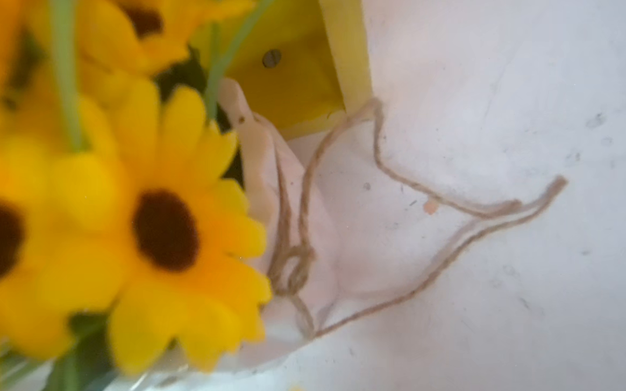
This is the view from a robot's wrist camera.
Q: How much distance separates the camera from pixel <589, 62> (centimetres)?
A: 16.3
Q: How far back from the lens is pixel <541, 217> (centimetres)?
A: 14.7
Q: What's the range from the camera to pixel <532, 381> (centimetres)?
A: 13.1
Q: whether pixel <390, 255> is farther from the viewer than pixel <347, 51>
(yes/no)
A: Yes
Q: Less than 11 cm between the lens and pixel <456, 89>? (yes/no)
A: No
Q: In this picture, how far from the camera is pixel <361, 171> (centimetres)?
A: 16.8
